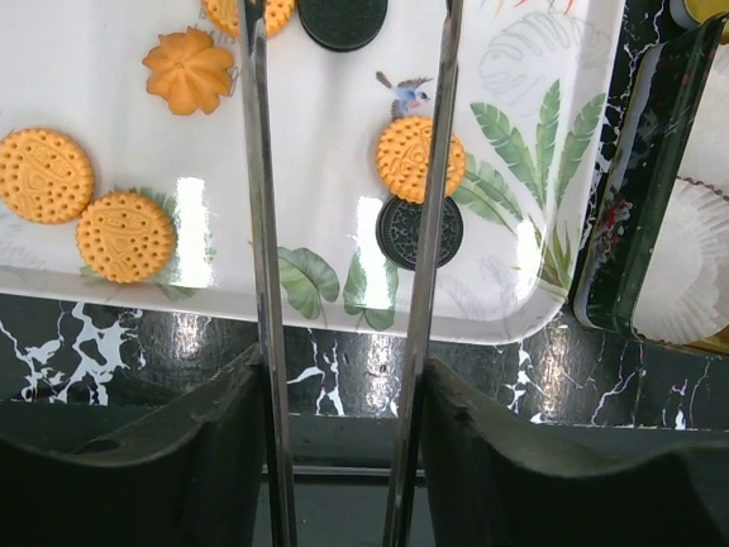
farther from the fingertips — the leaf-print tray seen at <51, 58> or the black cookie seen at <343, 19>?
leaf-print tray
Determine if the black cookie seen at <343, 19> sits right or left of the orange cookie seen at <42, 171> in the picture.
right
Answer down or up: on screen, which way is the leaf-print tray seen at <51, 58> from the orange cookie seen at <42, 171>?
up
